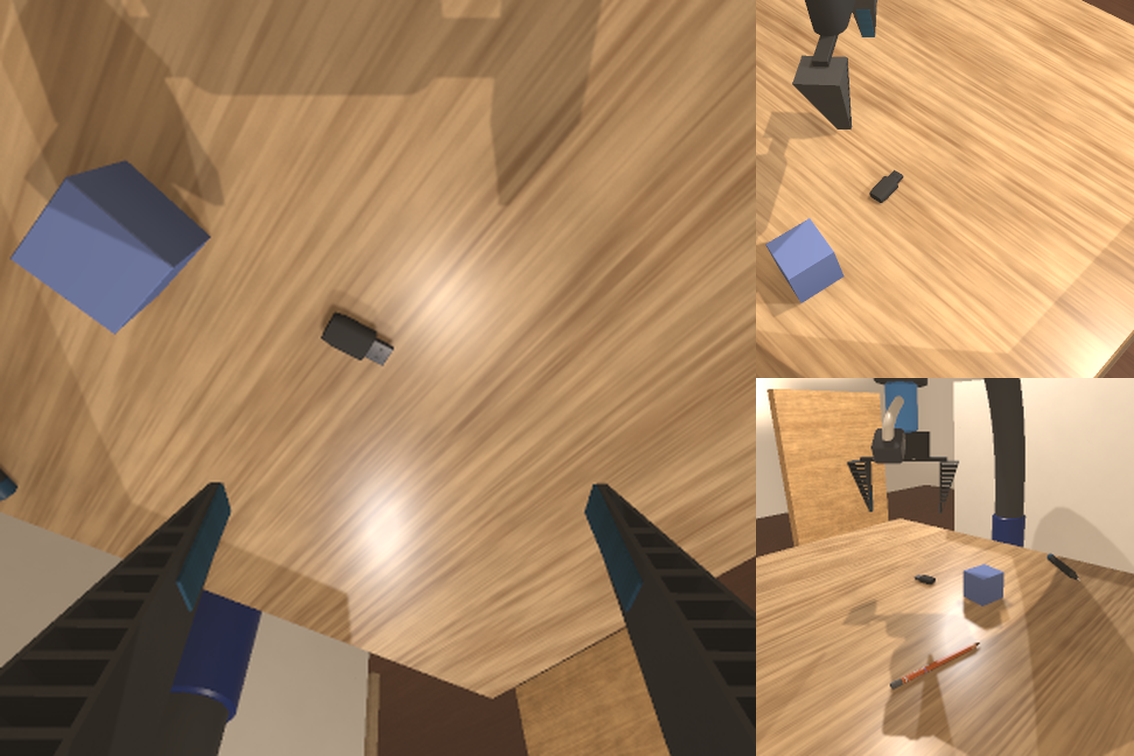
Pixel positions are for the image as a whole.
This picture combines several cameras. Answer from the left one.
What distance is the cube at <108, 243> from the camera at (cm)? Close to 19 cm.
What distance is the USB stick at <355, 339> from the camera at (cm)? Close to 24 cm.
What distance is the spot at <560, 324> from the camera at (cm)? Close to 25 cm.
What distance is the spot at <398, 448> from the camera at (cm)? Close to 30 cm.
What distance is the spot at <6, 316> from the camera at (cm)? Close to 26 cm.
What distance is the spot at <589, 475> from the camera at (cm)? Close to 31 cm.
